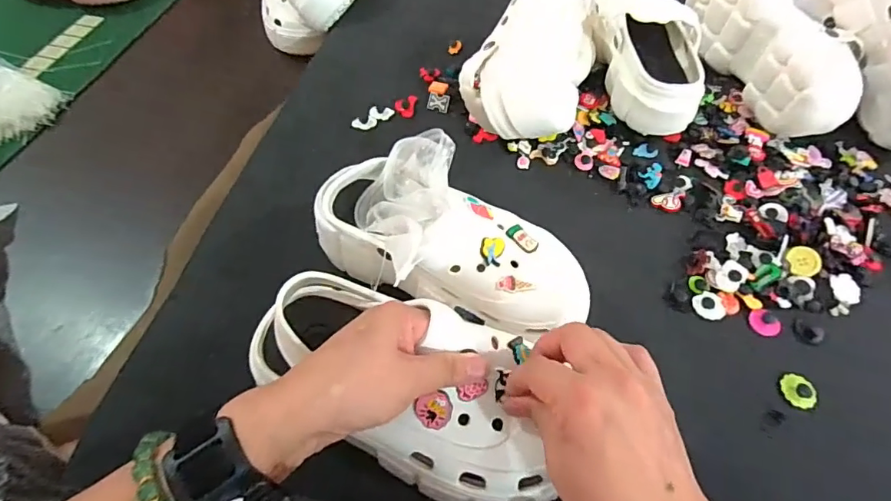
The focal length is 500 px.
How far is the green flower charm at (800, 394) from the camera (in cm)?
41.5
